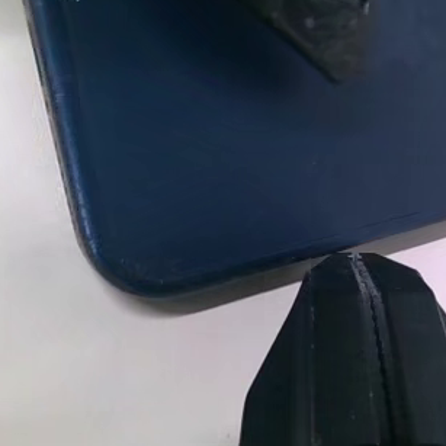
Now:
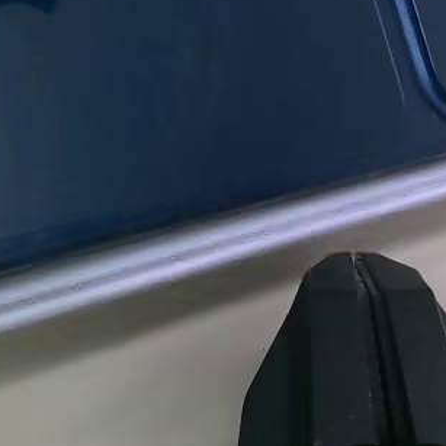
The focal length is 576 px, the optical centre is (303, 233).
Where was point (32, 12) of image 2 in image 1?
out of view
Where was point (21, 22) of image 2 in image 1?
out of view
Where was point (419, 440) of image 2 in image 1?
on the gripper
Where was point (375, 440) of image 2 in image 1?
on the gripper
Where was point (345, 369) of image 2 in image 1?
on the gripper
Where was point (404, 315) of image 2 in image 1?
on the gripper
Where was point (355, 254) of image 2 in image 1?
on the gripper
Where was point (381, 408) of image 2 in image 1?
on the gripper
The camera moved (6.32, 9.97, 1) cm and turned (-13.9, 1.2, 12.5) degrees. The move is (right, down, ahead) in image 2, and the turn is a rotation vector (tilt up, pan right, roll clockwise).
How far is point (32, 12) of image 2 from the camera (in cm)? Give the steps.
Match in image 1: out of view, so can't triangulate
Estimated depth ≈ 8.4 cm
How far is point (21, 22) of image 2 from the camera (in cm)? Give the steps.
Match in image 1: out of view, so can't triangulate
Estimated depth ≈ 8.4 cm
